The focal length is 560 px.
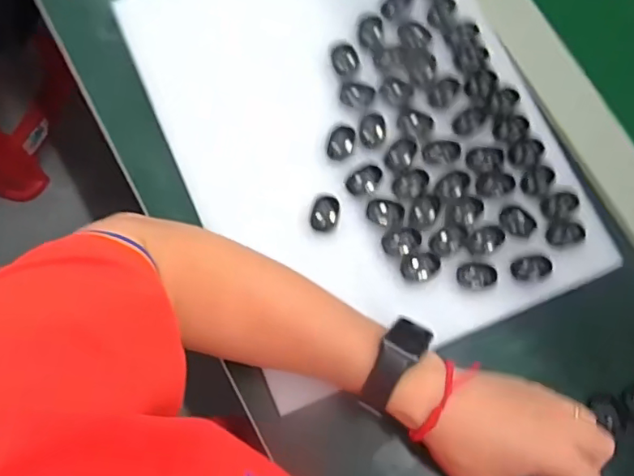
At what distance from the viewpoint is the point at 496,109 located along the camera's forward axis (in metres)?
0.429

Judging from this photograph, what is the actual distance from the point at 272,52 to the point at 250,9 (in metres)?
0.041

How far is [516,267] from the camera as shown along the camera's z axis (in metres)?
0.391

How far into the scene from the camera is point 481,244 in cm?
39.7

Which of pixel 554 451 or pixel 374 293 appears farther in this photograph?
pixel 374 293

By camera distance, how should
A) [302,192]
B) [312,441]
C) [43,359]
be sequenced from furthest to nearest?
[302,192], [312,441], [43,359]

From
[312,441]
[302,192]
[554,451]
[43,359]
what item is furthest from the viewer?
[302,192]

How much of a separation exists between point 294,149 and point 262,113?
37 mm

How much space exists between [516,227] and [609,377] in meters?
0.121

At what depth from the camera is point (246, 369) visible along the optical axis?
0.383m

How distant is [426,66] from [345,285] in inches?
6.96

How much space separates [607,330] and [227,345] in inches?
10.32

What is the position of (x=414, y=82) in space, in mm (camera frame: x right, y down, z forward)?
(72, -112, 435)

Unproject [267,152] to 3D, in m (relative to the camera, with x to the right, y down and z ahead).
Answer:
(-0.036, -0.060, 0.419)

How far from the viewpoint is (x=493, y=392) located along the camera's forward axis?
0.326 meters

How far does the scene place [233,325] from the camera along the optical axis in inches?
13.04

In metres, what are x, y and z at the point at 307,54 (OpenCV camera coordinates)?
(-0.007, -0.134, 0.442)

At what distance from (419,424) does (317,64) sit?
27.3 centimetres

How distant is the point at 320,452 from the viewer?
1.202ft

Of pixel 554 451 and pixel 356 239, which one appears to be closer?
pixel 554 451

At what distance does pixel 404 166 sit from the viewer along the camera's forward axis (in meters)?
0.414

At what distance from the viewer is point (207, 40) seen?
0.441 metres

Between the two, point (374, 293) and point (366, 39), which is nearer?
point (374, 293)
